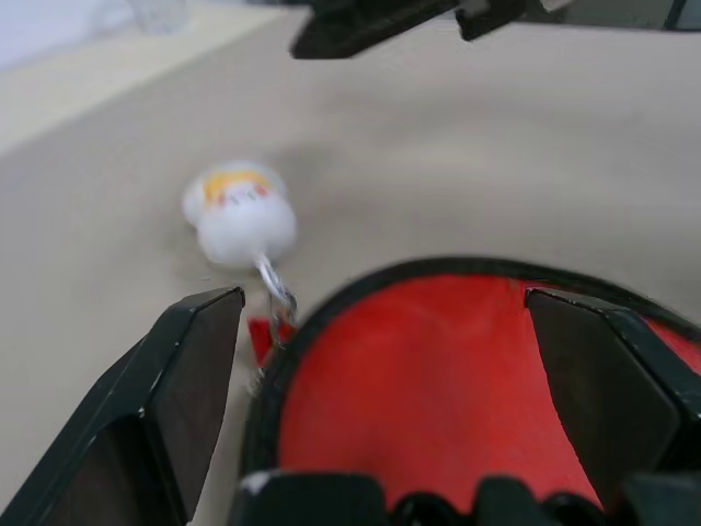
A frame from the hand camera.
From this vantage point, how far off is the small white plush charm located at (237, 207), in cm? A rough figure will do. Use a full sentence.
The estimated depth of the small white plush charm located at (237, 207) from the camera is 20 centimetres.
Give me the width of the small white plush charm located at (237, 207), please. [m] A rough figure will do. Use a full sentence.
For the small white plush charm located at (237, 207), the width is 0.05 metres.
